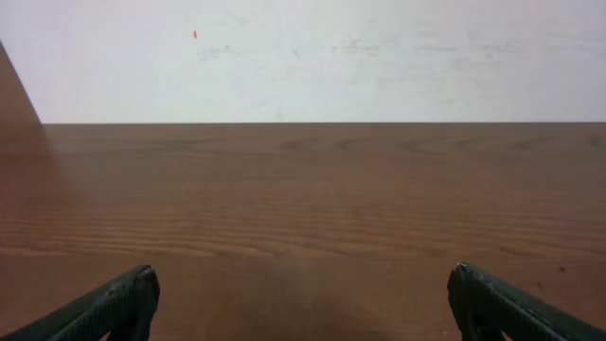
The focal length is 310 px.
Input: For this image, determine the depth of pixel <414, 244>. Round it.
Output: 33 centimeters.
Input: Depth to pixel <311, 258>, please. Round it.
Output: About 31 centimeters from the camera.
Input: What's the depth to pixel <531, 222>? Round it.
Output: It's roughly 36 centimeters from the lens.
